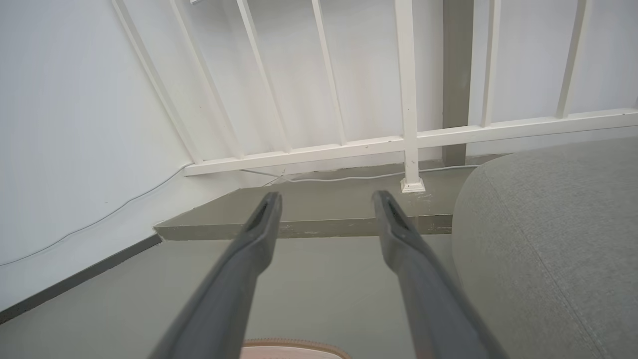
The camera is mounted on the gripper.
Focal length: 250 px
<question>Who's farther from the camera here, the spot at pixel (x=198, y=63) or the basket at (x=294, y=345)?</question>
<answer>spot at pixel (x=198, y=63)</answer>
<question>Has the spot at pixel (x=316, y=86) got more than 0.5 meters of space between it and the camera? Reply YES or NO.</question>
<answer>YES</answer>
